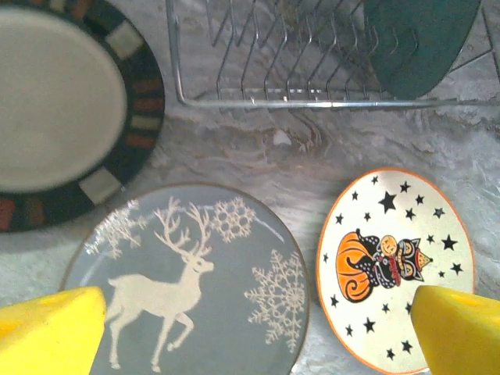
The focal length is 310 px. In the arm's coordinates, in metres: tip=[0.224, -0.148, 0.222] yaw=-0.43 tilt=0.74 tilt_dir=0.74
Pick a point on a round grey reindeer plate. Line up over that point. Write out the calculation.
Round grey reindeer plate: pixel (187, 285)
Going straight down, the gripper lands at: (183, 272)
Error right in the picture ~ 0.004 m
Error up in the picture ~ -0.010 m
Picture right, in the arm's axes = (cos(yaw), sin(yaw)) = (cos(-0.43), sin(-0.43)) = (0.909, -0.417)
Picture up, in the arm's axes = (-sin(yaw), cos(yaw)) = (0.417, 0.909)
Move = error right * picture right + error up * picture up = 0.004 * (0.909, -0.417) + (-0.010) * (0.417, 0.909) = (-0.001, -0.011) m
New position = tip + move = (0.224, -0.148) + (-0.001, -0.011) = (0.223, -0.159) m
Distance to move = sqrt((-0.001)**2 + (-0.011)**2) = 0.011 m
Lined up already (within 0.02 m)? 0.011 < 0.02, so yes
